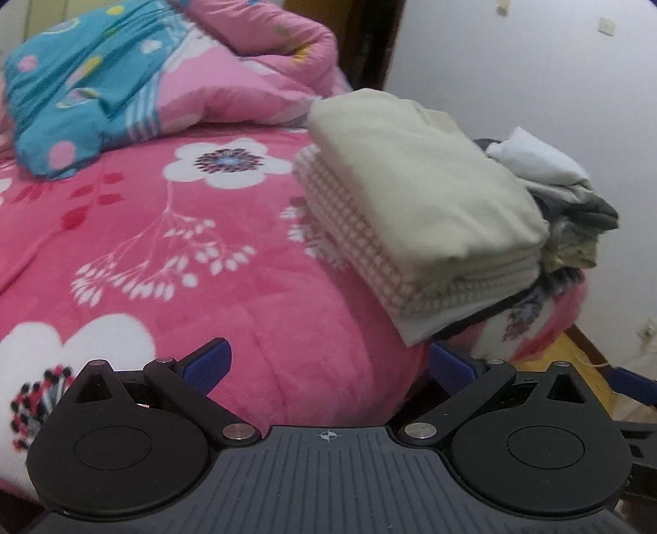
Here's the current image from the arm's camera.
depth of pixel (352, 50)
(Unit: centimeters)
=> Approximately 230.8 centimeters.
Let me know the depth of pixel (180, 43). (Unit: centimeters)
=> Approximately 61.7 centimeters.
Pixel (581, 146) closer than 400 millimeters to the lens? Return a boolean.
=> False
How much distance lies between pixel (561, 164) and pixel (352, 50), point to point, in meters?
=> Approximately 2.754 meters.
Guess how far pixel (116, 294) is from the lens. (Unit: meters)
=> Approximately 0.242 meters.
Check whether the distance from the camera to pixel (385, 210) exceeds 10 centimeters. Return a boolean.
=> True
